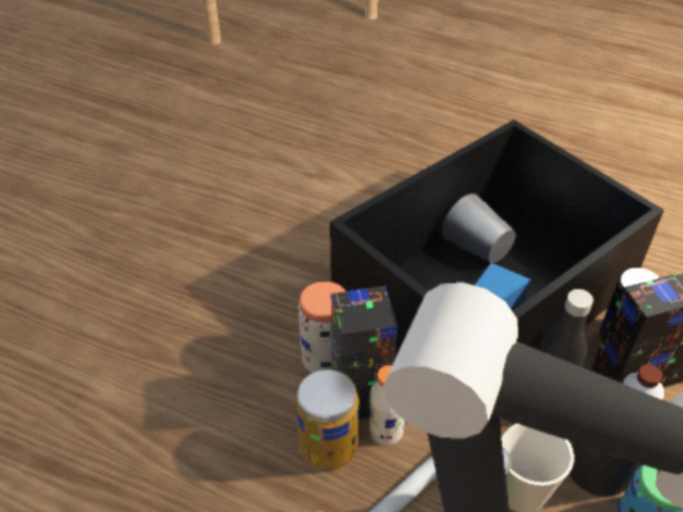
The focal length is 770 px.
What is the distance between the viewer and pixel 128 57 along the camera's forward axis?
5.771 ft

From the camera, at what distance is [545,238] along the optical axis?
1.334 metres

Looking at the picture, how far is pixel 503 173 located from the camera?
1.350m

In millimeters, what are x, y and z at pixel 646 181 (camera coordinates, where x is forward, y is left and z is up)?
(1452, -583, 142)

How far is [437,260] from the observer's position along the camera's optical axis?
1295mm

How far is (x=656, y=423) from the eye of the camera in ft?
1.929

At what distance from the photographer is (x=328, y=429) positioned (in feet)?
3.075

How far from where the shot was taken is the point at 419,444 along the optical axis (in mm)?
1039

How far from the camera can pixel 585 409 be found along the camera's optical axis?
554 millimetres

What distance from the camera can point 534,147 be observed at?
1270 millimetres

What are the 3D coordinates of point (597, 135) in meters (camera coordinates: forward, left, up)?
(1.558, -0.520, 0.244)

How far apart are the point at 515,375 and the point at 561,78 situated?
1.327 metres

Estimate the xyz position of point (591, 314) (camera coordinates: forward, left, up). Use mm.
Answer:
(1178, -391, -91)
